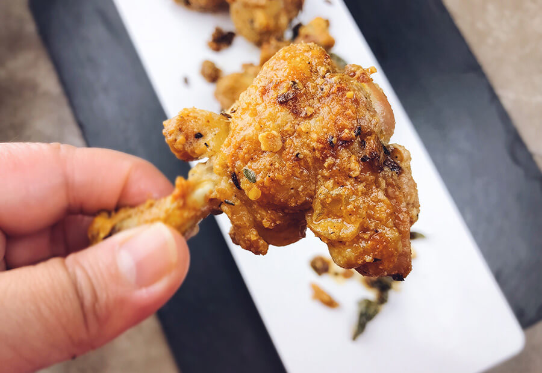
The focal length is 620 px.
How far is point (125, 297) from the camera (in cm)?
16.2
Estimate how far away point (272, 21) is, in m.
0.237
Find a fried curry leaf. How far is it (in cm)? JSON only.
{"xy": [365, 315], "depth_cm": 23.4}
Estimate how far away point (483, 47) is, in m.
0.278
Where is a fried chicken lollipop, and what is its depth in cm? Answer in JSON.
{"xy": [294, 166], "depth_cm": 15.2}
